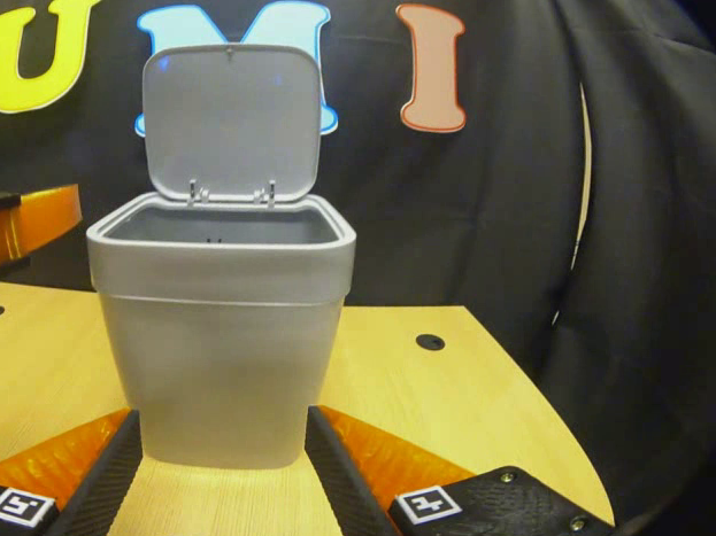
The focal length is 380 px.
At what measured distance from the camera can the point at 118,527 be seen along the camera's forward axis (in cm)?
18.9

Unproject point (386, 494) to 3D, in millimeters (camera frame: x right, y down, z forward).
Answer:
(16, 72, 87)

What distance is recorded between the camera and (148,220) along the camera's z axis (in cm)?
33.0

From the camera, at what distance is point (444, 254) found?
2.534ft

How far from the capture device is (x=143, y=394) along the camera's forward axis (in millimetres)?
234

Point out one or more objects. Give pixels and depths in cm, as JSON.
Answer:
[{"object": "wooden table", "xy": [472, 410], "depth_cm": 45.6}, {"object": "grey desktop bin", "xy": [220, 350], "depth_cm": 23.2}]

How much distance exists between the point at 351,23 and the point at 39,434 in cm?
83.4

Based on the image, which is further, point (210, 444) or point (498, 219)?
point (498, 219)

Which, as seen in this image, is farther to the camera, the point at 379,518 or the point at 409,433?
the point at 409,433

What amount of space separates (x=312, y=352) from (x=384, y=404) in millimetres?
249

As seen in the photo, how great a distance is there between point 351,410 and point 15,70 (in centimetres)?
87.8

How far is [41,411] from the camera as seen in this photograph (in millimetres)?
270

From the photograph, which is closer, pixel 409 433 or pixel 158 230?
pixel 158 230

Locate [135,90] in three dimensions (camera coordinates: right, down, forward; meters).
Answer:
(-0.351, -0.356, 0.469)

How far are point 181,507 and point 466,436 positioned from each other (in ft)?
1.092

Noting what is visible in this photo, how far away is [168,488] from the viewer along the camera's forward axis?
9.97 inches

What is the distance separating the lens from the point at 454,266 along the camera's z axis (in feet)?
2.596

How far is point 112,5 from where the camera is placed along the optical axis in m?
0.384
